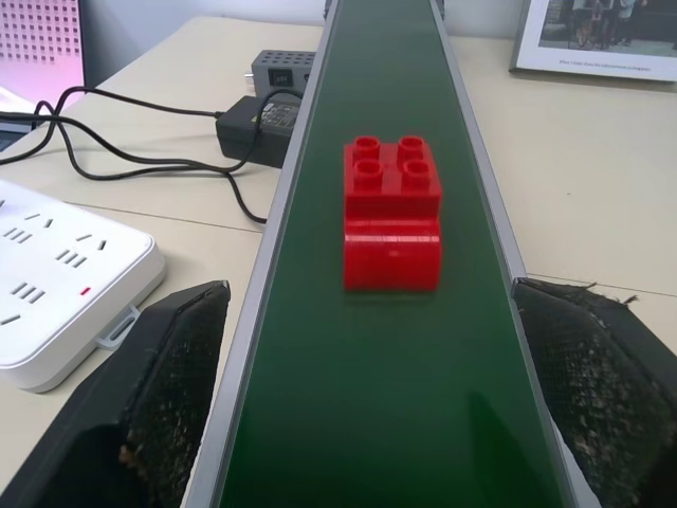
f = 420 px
Which of the surface at (270, 329) and the surface at (99, 233) is at the greater distance from the camera?
A) the surface at (99, 233) B) the surface at (270, 329)
-> A
Along the viewing direction, how far away is the surface at (55, 42)?
A) 1.059 m B) 0.616 m
-> B
please estimate depth for the surface at (73, 83)
A) 0.641 m B) 1.197 m
-> A
please estimate depth for the surface at (608, 469)
A) 0.112 m B) 0.066 m C) 0.190 m D) 0.039 m
-> B
Which one is closer to the lens, the surface at (630, 406) or the surface at (28, 256), in this image?
A) the surface at (28, 256) B) the surface at (630, 406)
-> B
Taking depth into account, what's the distance between the surface at (608, 469) and the surface at (630, 406)?
A) 0.028 m B) 0.061 m C) 0.013 m D) 0.133 m
-> C
